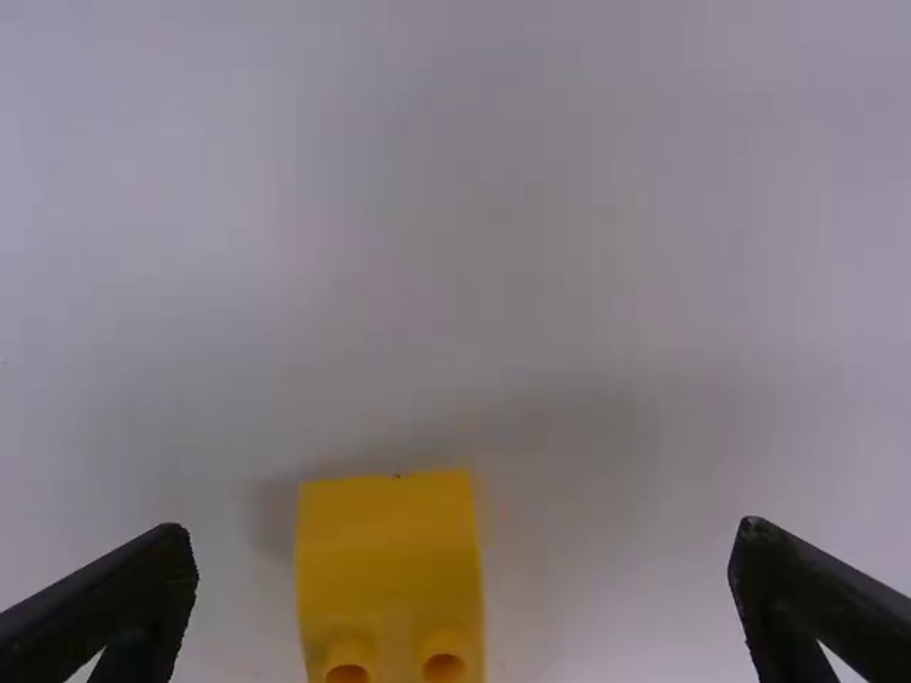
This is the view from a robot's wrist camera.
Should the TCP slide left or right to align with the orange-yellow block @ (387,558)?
left
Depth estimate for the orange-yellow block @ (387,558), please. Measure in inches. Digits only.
4
